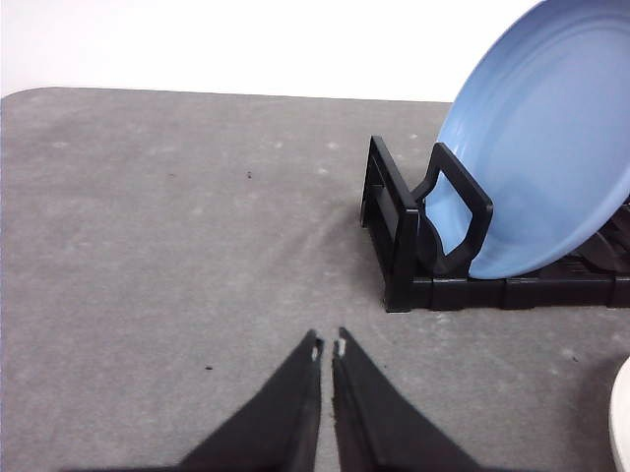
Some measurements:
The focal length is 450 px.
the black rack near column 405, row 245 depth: 27.3 cm.
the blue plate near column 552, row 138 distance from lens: 29.9 cm.
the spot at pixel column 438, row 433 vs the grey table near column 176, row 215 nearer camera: The spot at pixel column 438, row 433.
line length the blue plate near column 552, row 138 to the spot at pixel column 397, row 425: 27.7 cm.
